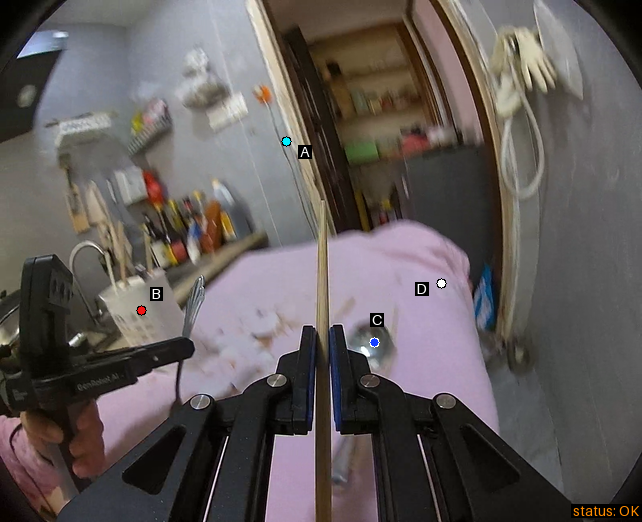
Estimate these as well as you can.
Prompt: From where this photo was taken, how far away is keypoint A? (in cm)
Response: 78.2

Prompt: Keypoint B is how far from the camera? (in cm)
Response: 24.1

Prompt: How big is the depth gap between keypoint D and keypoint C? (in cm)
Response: 8.4

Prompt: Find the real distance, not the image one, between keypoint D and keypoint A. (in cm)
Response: 72.8

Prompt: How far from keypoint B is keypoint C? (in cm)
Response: 26.8

